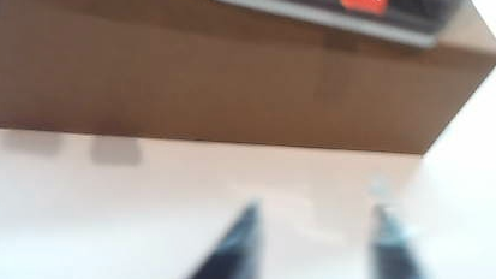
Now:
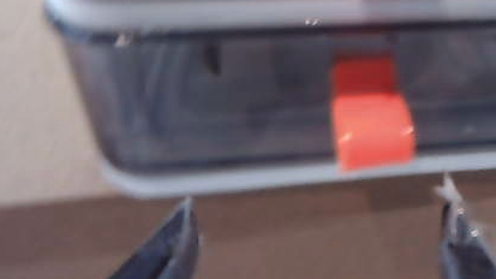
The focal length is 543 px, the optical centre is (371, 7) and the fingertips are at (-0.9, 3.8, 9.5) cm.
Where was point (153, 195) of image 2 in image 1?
out of view
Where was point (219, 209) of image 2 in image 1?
[245, 19]
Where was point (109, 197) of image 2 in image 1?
out of view
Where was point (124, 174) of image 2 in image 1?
out of view
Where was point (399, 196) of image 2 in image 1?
[341, 43]
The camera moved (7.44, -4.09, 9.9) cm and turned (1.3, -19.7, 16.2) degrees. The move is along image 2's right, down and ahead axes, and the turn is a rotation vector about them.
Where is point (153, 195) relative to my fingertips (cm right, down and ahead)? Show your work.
Same point in image 1: out of view, so can't triangulate
Estimated depth ~ 14.2 cm
Right of the camera = (x - centre x) * depth / focal length = (153 - 371) * 14.2 / 543 = -5.7 cm
Down from the camera = (y - centre y) * depth / focal length = (195 - 7) * 14.2 / 543 = 4.9 cm
From the fingertips = (right, down, depth) - fingertips = (-5.7, 4.9, 14.2) - (-0.9, 3.8, 9.5) = (-4.8, 1.1, 4.7) cm
Would closing now pinch that exact spot? no
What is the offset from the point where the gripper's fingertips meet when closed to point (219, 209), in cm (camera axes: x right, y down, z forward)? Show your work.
Same point in image 1: (245, 19)
Lens distortion: small
Corrected for the turn = (245, 19) rotated by (-1.3, 19.7, -16.2) degrees = (442, 39)
Shift in x = 442 - 219 = 223 px
Pixels from centre = 442 - 371 = 71 px
Depth = (focal length * move right - pixels from centre * move ahead) / shift = (543 * 7.44 - 71 * 9.9) / 223 = (4039.92 - 702.9) / 223 = 3337.02 / 223 = 15.0 cm
Right of the camera = (x - centre x) * depth / focal length = (219 - 371) * 15.0 / 543 = -4.2 cm
Down from the camera = (y - centre y) * depth / focal length = (209 - 7) * 15.0 / 543 = 5.6 cm
From the fingertips = (right, down, depth) - fingertips = (-4.2, 5.6, 15.0) - (-0.9, 3.8, 9.5) = (-3.3, 1.8, 5.5) cm
Would closing now pinch that exact spot? no
